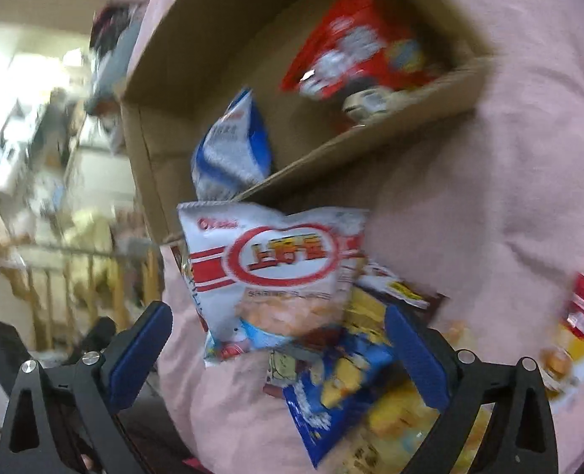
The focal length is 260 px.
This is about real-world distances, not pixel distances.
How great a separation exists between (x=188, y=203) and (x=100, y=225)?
7.346ft

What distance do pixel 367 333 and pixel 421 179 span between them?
0.099 meters

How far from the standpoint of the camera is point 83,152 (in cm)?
189.1

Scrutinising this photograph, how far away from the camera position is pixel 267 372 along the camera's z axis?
0.210 meters

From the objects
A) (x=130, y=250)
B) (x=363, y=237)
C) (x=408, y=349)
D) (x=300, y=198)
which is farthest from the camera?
(x=130, y=250)

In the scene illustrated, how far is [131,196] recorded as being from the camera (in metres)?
2.204

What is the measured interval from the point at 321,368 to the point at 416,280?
82mm

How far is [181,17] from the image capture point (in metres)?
0.145

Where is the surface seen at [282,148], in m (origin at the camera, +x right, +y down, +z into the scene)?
(-0.008, -0.078, 0.220)

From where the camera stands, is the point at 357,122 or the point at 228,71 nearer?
the point at 357,122

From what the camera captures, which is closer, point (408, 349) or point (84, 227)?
point (408, 349)

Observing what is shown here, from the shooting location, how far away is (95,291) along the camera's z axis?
1565 mm

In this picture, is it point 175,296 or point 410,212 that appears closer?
point 410,212

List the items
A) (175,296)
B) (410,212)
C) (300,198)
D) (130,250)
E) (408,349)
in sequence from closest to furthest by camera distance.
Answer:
(408,349) → (410,212) → (300,198) → (175,296) → (130,250)

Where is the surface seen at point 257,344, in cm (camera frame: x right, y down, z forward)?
(-1.9, 6.0, 13.6)

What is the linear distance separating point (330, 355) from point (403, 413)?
6.1 cm

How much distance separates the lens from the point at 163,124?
0.251 metres

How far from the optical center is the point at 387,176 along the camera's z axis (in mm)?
161

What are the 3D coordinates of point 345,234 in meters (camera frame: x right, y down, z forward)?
(0.030, -0.001, 0.142)

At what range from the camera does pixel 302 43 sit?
18.2 centimetres

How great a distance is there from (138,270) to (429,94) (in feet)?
6.914

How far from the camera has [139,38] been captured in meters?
0.409

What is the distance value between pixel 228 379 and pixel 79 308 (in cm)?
203.4
